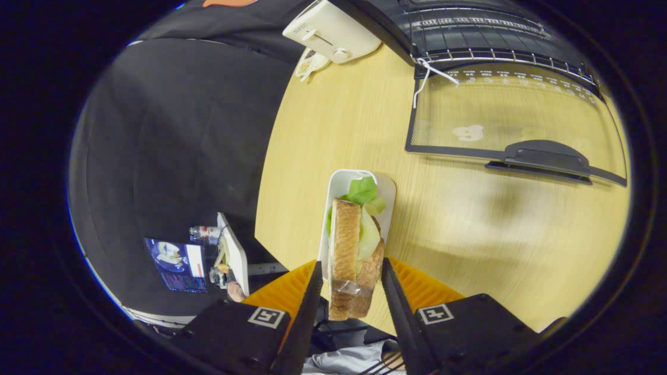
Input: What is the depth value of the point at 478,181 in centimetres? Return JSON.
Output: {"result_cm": 14.2}
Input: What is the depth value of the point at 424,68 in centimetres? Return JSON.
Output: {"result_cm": 17.2}
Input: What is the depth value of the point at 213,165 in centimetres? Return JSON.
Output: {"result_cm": 68.1}
